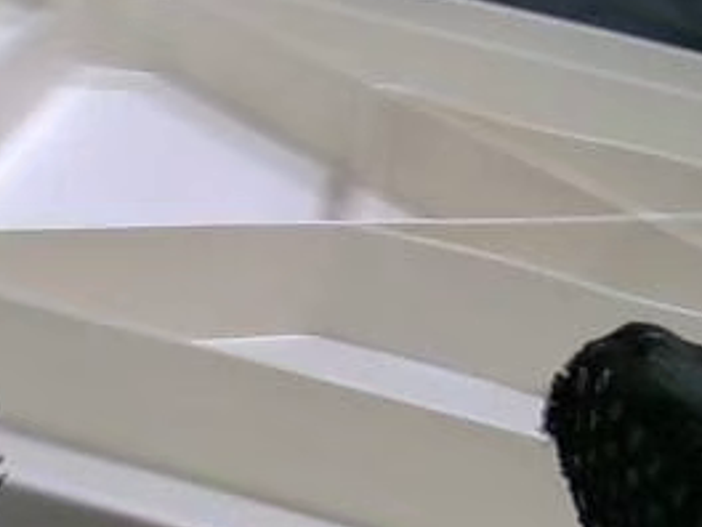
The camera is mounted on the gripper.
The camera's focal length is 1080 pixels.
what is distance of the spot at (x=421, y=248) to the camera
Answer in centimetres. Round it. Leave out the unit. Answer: 23
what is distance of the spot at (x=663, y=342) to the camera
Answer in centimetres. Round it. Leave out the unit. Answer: 10
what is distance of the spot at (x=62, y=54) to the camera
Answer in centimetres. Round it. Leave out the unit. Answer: 34
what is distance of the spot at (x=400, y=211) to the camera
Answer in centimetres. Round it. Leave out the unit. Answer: 31
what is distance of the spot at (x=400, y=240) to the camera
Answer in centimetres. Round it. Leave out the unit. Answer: 23
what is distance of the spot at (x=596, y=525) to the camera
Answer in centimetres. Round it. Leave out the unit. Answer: 10
